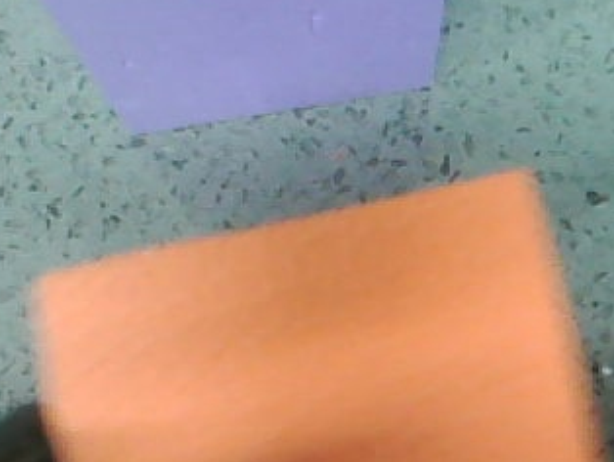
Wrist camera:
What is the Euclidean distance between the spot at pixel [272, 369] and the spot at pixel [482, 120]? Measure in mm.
90 mm
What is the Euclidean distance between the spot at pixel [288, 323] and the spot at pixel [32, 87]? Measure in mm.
106 mm
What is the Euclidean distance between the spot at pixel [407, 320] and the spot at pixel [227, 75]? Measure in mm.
72 mm
